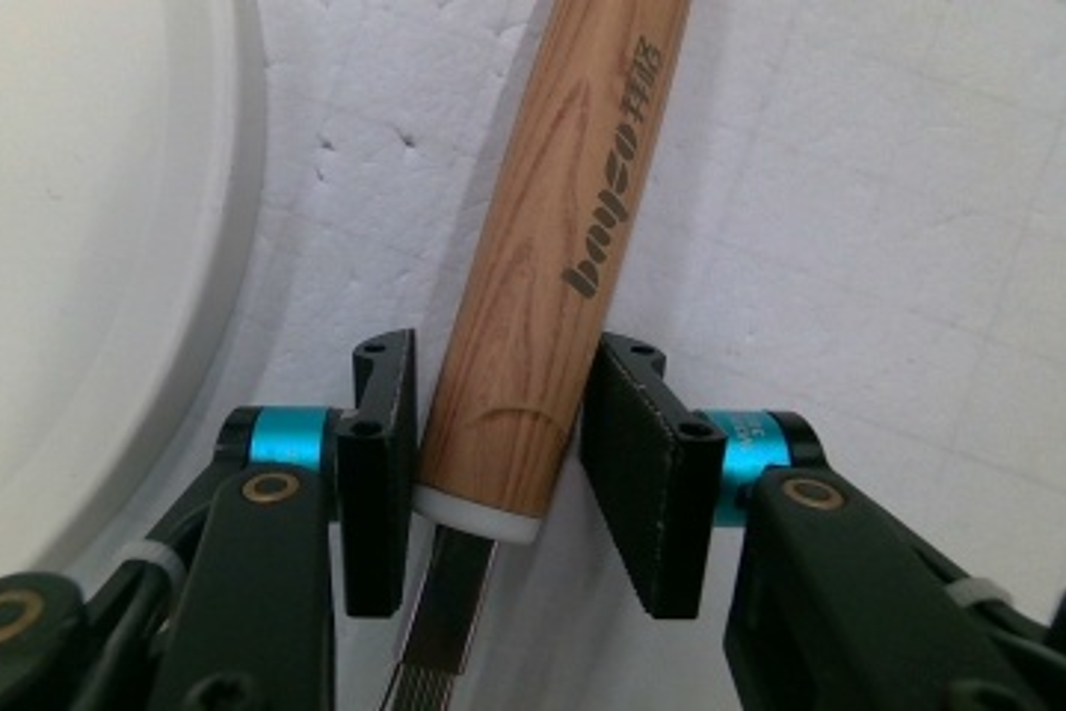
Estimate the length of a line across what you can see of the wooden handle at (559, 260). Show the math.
Physical size ≈ 1.9 cm
Edges: (483, 238), (614, 277)
Size in the image = √((614 − 483)² + (277 − 238)²) = 137 px
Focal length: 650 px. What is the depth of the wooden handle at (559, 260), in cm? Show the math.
Depth = focal length × physical size / size in the image = 650 × 1.9 / 137 = 9.0 cm
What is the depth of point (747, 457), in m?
0.072
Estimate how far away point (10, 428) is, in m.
0.101
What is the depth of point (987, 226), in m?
0.110
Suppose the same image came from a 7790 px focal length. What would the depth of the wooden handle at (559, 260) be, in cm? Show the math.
Depth = focal length × physical size / size in the image = 7790 × 1.9 / 137 = 108.0 cm
